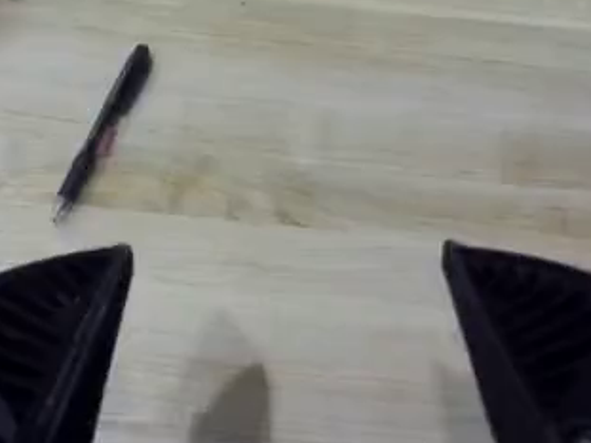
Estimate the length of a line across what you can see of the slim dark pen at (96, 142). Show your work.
Physical size: about 13.9 cm
Endpoints: (54, 221), (148, 49)
Apparent size = sqrt((148 - 54)^2 + (221 - 49)^2) = 196 px
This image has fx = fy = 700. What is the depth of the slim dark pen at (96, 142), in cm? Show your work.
Depth = focal length * physical size / apparent size = 700 * 13.9 / 196 = 49.6 cm
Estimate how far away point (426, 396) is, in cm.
40.8
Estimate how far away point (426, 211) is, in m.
0.458
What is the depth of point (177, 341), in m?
0.418
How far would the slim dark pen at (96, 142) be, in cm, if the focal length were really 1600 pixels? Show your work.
Depth = focal length * physical size / apparent size = 1600 * 13.9 / 196 = 113.5 cm
